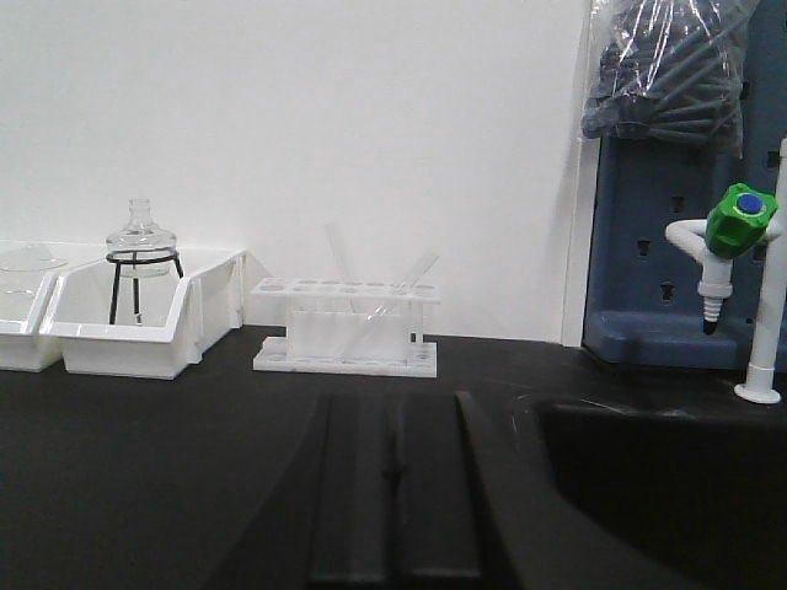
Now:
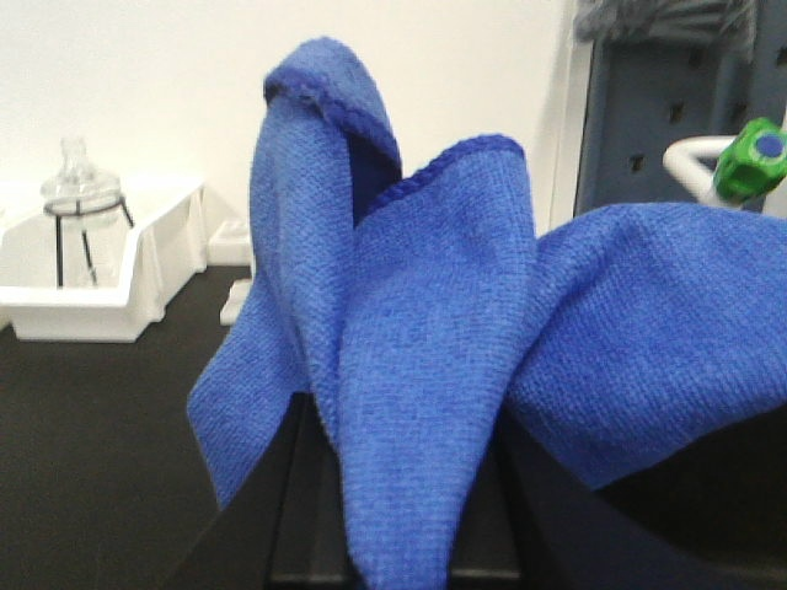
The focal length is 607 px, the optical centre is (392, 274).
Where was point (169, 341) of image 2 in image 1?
[204, 379]
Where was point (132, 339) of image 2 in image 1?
[171, 377]
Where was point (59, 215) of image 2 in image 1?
[119, 262]
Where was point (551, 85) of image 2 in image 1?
[564, 176]
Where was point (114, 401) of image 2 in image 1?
[153, 423]
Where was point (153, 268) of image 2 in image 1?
[197, 314]
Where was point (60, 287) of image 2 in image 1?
[112, 324]
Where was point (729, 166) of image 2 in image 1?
[717, 221]
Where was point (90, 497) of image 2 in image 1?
[129, 493]
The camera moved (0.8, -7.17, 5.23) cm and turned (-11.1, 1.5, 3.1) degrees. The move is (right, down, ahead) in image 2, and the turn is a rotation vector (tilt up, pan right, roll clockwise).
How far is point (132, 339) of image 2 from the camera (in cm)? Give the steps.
Match in image 1: (171, 377)
Lens distortion: small
Corrected for the turn = (171, 377) rotated by (11.1, -1.5, -3.1) degrees = (159, 271)
Disparity in y = 271 - 339 = -68 px
Pixels from centre = 271 - 274 = -3 px
Depth = (focal length · move down - pixels from centre · move ahead) / disparity = (607 · (-7.17) - (-3) · 5.23) / (-68) = (-4352.19 - (-15.69)) / (-68) = -4336.5 / (-68) = 63.8 cm
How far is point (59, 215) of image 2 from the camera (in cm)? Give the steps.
Match in image 1: (119, 262)
Lens distortion: small
Corrected for the turn = (119, 262) rotated by (11.1, -1.5, -3.1) degrees = (90, 157)
Disparity in y = 157 - 215 = -58 px
Pixels from centre = 157 - 274 = -117 px
Depth = (focal length · move down - pixels from centre · move ahead) / disparity = (607 · (-7.17) - (-117) · 5.23) / (-58) = (-4352.19 - (-611.91)) / (-58) = -3740.28 / (-58) = 64.5 cm
